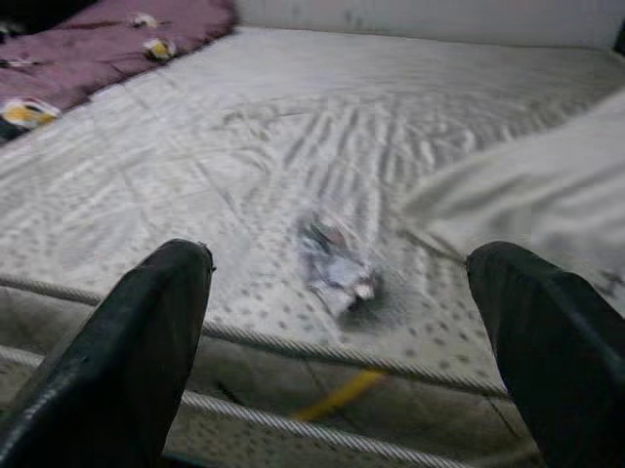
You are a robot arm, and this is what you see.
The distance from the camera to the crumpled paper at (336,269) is 362 mm.
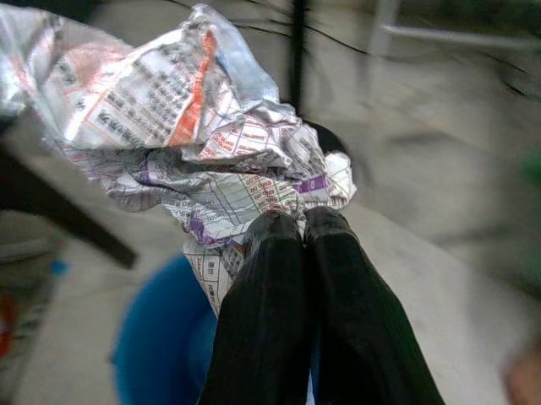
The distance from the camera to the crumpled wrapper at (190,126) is 104 mm.
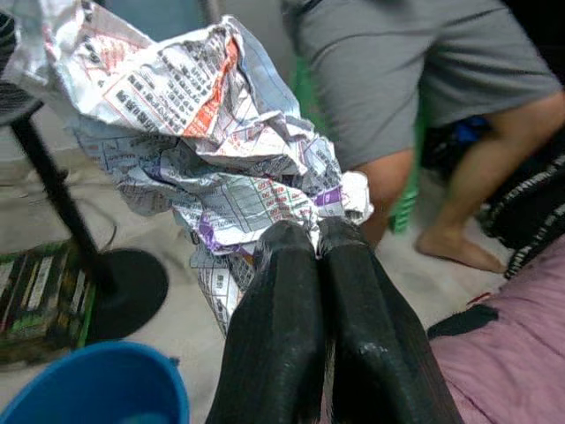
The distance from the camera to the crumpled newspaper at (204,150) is 105 mm.
